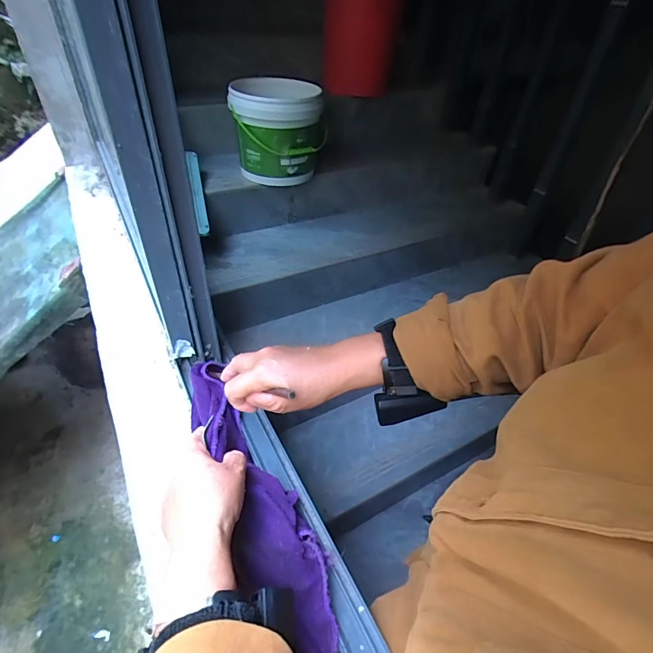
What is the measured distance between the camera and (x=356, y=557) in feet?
3.527

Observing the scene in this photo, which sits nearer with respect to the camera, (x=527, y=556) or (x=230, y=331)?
(x=527, y=556)

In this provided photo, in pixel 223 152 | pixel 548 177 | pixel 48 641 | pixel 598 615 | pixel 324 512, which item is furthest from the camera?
pixel 48 641

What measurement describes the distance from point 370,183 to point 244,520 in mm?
1346

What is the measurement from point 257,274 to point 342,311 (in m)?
0.318

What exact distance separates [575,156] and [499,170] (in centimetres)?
26.5

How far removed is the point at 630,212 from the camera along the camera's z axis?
1.183m

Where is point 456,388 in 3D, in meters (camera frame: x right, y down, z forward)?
(0.119, 0.056, 0.363)

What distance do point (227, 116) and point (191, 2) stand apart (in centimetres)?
31.1

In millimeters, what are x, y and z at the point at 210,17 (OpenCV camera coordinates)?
(-367, -977, 1259)

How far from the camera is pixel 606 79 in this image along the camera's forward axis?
1299 millimetres

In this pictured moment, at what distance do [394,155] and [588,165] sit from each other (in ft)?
2.442

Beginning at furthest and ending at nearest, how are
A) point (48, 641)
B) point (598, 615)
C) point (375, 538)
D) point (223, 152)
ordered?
point (48, 641) > point (223, 152) > point (375, 538) > point (598, 615)

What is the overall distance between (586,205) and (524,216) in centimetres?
23.1

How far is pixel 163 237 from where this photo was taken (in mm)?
436

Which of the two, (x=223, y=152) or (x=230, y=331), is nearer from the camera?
(x=230, y=331)

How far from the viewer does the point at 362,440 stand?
115.5 centimetres

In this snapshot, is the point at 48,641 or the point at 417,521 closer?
the point at 417,521

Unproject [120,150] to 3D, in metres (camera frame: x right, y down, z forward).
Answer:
(-0.189, -0.161, 0.364)

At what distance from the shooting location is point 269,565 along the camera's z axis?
343 millimetres

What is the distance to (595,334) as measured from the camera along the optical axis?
27.7 cm

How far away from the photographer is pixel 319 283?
1.284 m

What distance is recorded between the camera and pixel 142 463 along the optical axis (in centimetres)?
48.5
